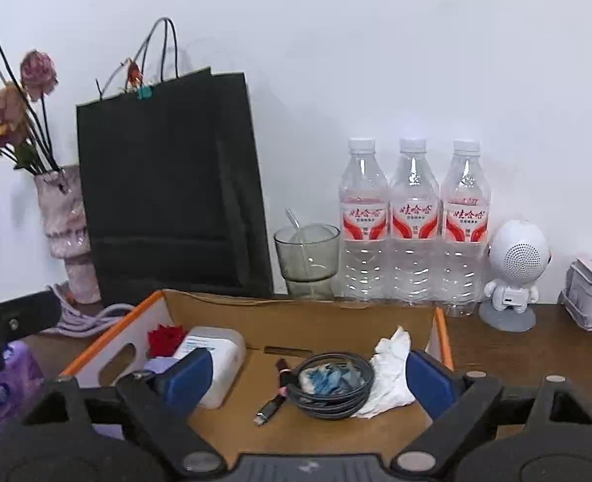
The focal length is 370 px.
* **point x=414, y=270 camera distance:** 44 centimetres
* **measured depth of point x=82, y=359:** 29 centimetres
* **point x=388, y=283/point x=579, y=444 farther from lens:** point x=388, y=283
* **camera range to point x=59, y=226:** 50 centimetres
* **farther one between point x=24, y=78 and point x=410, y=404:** point x=24, y=78
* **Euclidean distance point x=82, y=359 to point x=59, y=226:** 30 centimetres
